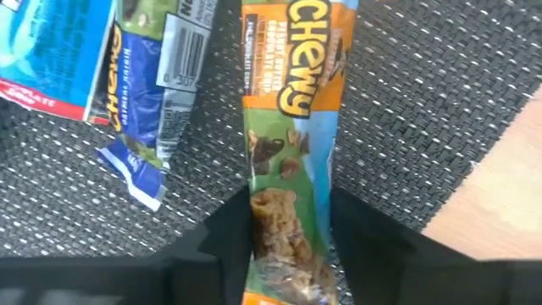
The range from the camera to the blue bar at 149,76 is 80 millimeters.
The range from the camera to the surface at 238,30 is 98 millimeters.
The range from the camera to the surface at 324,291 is 97 millimeters.
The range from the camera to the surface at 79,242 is 124 millimeters.
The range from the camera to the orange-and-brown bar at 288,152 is 86 millimeters.
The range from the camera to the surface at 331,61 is 81 millimeters.
